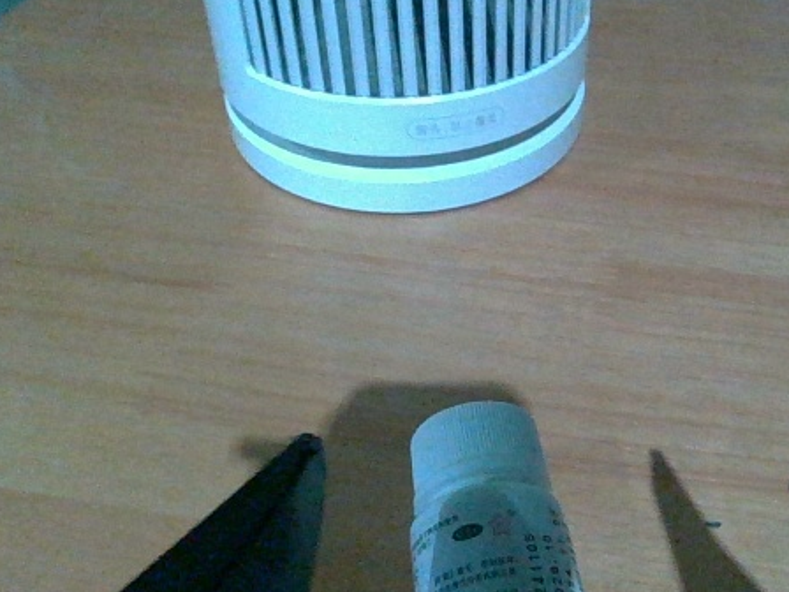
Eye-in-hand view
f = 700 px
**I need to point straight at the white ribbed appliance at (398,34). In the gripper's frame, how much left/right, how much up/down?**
3.5 cm left; 3.8 cm up

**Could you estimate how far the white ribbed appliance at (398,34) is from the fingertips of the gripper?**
13.6 cm

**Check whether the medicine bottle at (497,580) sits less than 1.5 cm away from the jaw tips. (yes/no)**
no

